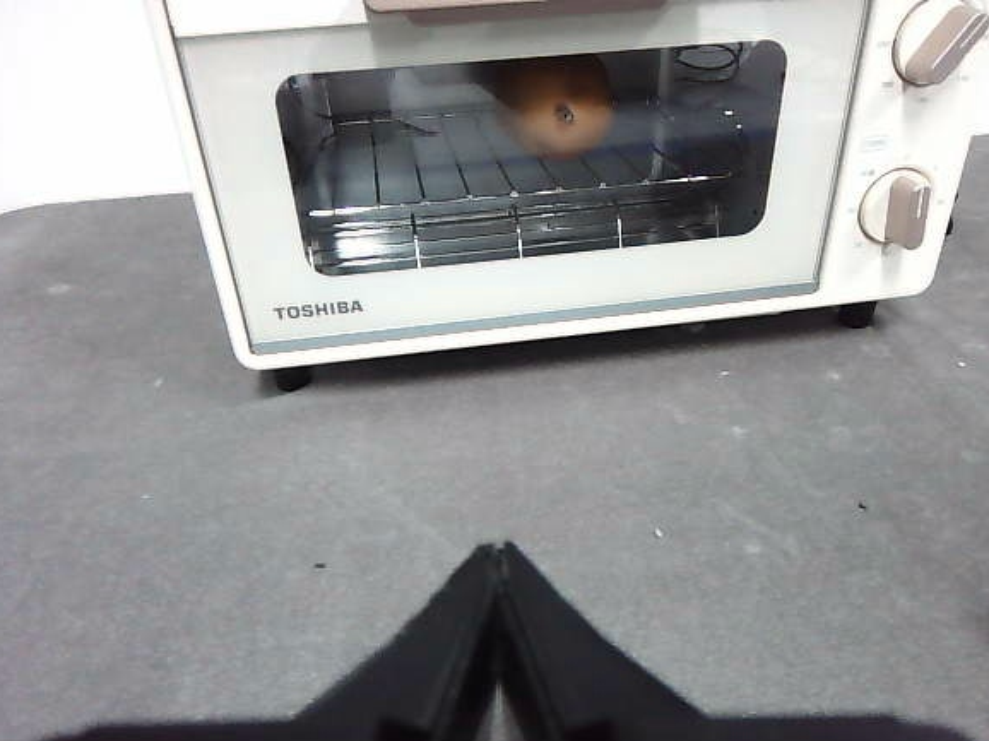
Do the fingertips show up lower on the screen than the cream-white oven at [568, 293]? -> Yes.
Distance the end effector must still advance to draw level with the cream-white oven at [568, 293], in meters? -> About 0.277 m.
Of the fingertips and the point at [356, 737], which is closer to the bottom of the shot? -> The point at [356, 737].
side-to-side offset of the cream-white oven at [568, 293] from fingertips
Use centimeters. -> Right: 3.6 cm.
